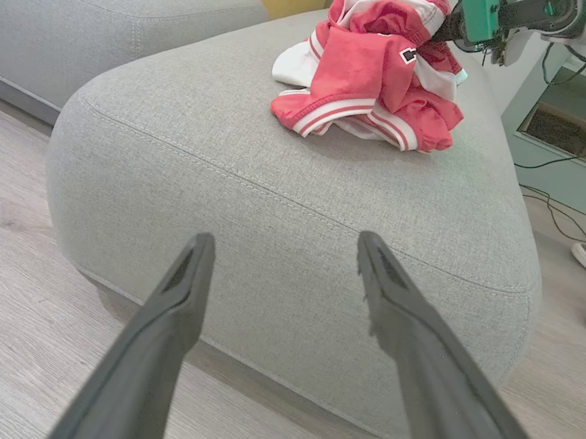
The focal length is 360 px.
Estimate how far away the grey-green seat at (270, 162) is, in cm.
37.0
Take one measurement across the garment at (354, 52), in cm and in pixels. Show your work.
True span ~ 18.1 cm
Endpoints: (290, 47), (457, 62)
Span in the image = sqrt((457 - 290)**2 + (62 - 47)**2) = 168 px
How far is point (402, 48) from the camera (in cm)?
30.9
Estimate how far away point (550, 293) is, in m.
0.886
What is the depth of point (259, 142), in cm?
35.5
